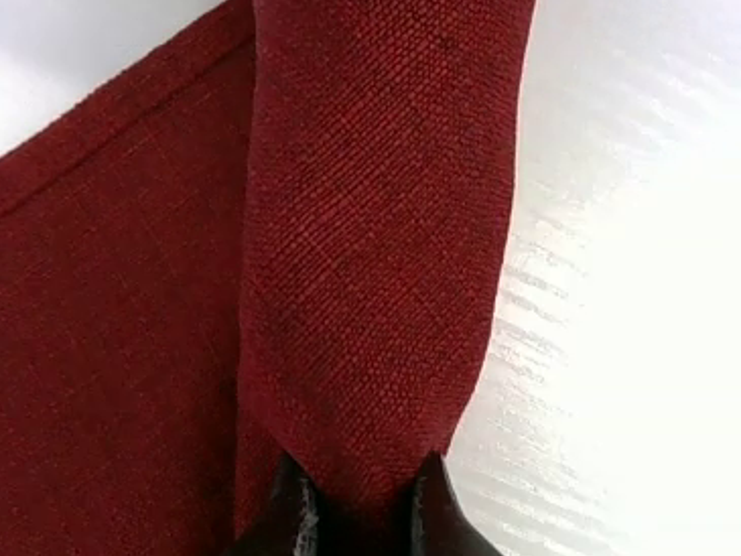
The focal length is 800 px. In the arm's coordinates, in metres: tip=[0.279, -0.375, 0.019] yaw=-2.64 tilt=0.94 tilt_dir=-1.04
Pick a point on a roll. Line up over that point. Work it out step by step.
Roll: pixel (386, 185)
Spot straight below the gripper: (367, 472)
Offset right in the image ≈ 0.005 m
Offset up in the image ≈ 0.045 m
Image right, in the arm's axes = (cos(yaw), sin(yaw)) = (cos(-2.64), sin(-2.64)) = (-0.877, -0.481)
Image up, in the arm's axes = (-sin(yaw), cos(yaw)) = (0.481, -0.877)
Move = offset right * image right + offset up * image up = 0.005 * (-0.877, -0.481) + 0.045 * (0.481, -0.877) = (0.017, -0.042) m
Goal = tip + move = (0.279, -0.375) + (0.017, -0.042) = (0.296, -0.417) m
Length of the move = sqrt(0.017^2 + (-0.042)^2) = 0.045 m
Lined up before moving (within 0.02 m)? 0.045 >= 0.02, so no
